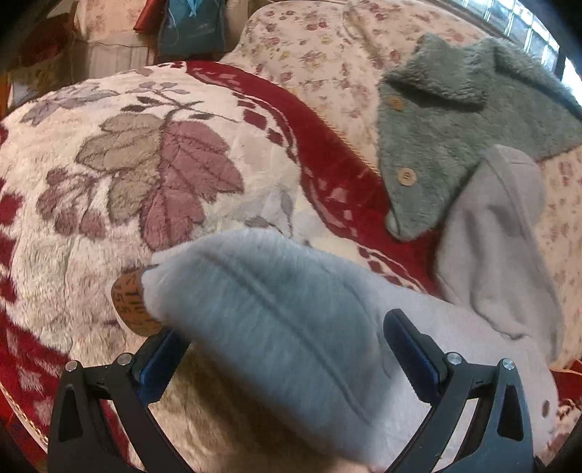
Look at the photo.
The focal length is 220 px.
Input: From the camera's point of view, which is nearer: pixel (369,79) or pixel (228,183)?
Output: pixel (228,183)
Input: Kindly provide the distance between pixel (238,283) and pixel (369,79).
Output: 401 millimetres
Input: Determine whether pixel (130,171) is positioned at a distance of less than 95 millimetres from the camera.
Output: no
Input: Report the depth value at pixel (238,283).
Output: 86 millimetres
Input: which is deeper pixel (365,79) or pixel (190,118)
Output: pixel (365,79)
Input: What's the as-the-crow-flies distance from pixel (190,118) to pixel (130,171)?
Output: 87 millimetres
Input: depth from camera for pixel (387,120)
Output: 286 millimetres
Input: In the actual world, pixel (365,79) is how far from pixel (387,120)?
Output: 97 millimetres
